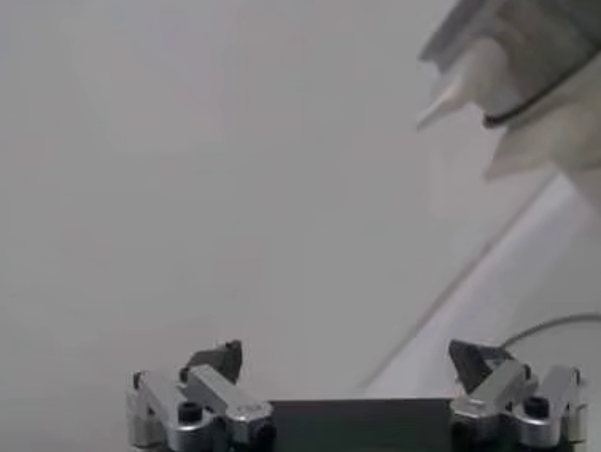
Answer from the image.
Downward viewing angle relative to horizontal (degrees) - 1°
